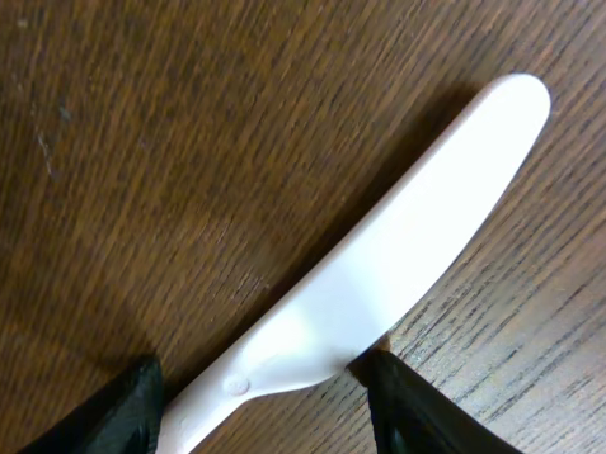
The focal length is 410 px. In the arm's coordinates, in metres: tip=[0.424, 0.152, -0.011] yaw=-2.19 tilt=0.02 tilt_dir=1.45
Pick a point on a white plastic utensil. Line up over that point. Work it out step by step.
White plastic utensil: pixel (376, 273)
Spot straight below the gripper: (264, 375)
Error right in the picture ≈ 0.022 m
Error up in the picture ≈ 0.029 m
Picture right, in the arm's axes = (cos(yaw), sin(yaw)) = (cos(-2.19), sin(-2.19)) = (-0.580, -0.814)
Picture up, in the arm's axes = (-sin(yaw), cos(yaw)) = (0.814, -0.580)
Move = error right · picture right + error up · picture up = 0.022 · (-0.580, -0.814) + 0.029 · (0.814, -0.580) = (0.011, -0.035) m
New position = tip + move = (0.424, 0.152) + (0.011, -0.035) = (0.435, 0.117) m
Distance to move = √(0.011² + (-0.035)²) = 0.037 m
Already lined up (within 0.02 m)? 0.037 ≥ 0.02, so no
